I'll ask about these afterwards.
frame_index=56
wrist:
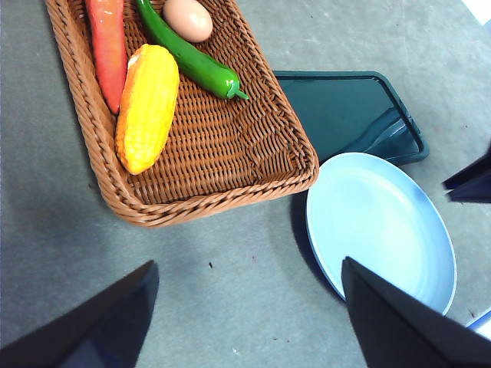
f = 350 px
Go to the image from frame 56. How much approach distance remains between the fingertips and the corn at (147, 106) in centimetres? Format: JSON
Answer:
{"value_cm": 19.4}
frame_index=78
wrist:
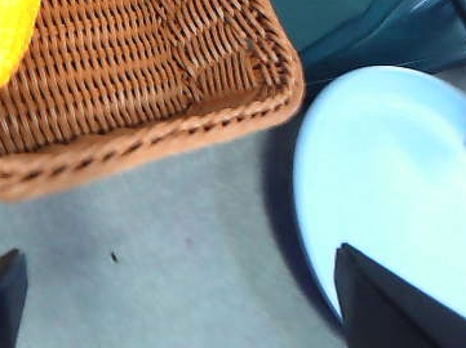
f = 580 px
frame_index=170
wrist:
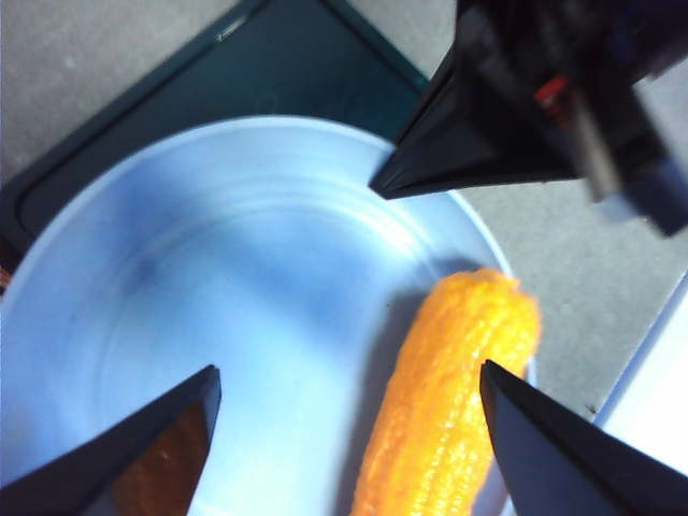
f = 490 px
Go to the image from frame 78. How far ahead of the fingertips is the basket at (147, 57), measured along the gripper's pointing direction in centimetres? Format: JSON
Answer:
{"value_cm": 23.6}
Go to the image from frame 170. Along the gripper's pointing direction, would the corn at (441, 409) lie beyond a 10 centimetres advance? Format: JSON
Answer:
{"value": false}
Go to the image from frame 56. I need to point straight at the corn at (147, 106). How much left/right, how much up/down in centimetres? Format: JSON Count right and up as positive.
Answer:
{"right_cm": -8.9, "up_cm": 3.0}
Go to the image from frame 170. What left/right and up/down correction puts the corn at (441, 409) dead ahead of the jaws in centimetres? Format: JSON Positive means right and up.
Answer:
{"right_cm": 3.6, "up_cm": -5.9}
